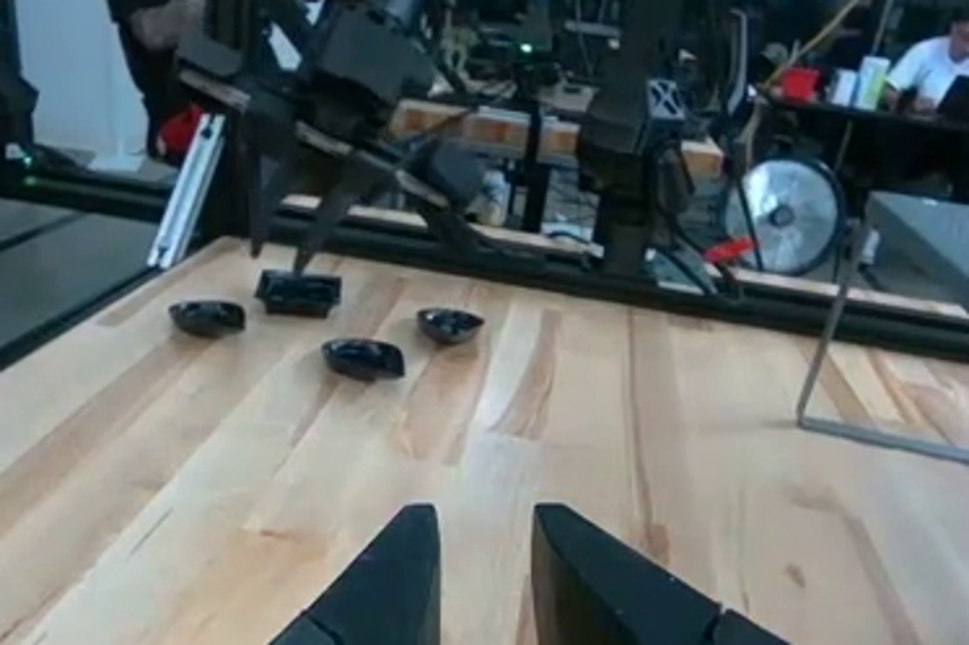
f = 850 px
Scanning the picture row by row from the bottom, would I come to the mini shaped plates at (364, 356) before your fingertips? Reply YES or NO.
NO.
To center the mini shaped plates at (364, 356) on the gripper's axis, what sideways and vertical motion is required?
Left by 1.9 in, then down by 4.0 in.
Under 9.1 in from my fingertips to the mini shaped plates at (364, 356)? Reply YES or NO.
NO.
